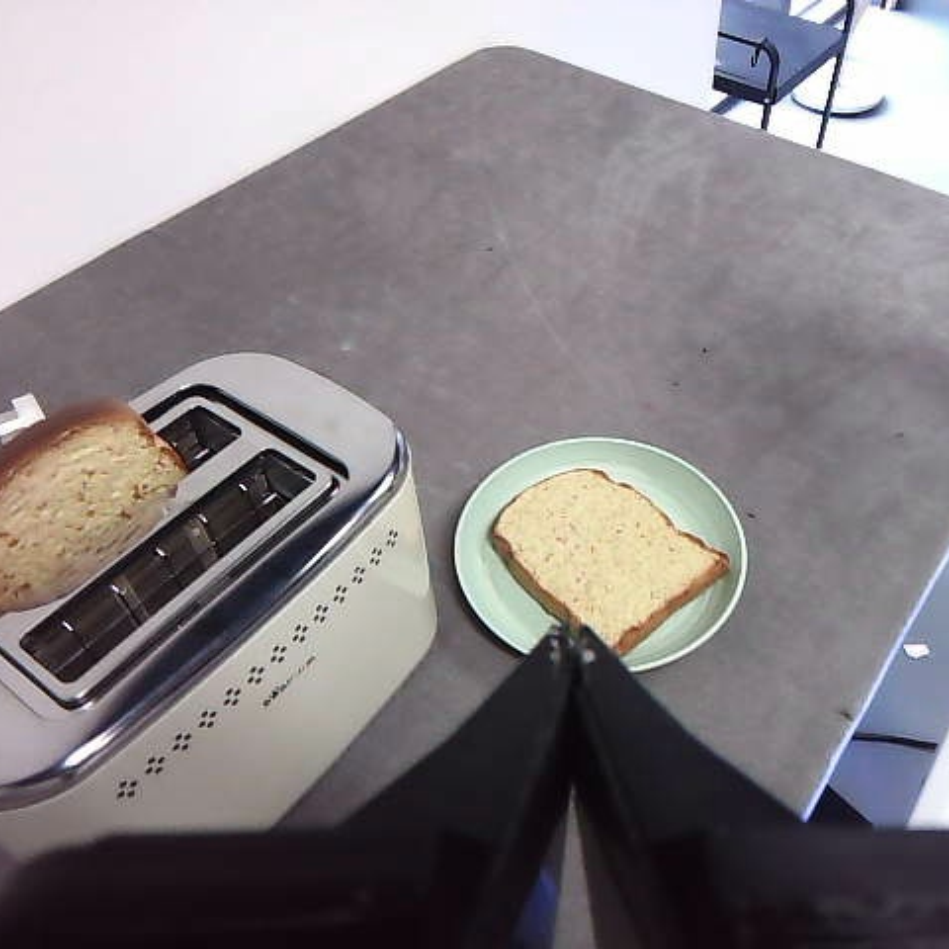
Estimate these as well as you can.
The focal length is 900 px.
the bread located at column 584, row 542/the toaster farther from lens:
The bread
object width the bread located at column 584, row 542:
0.146m
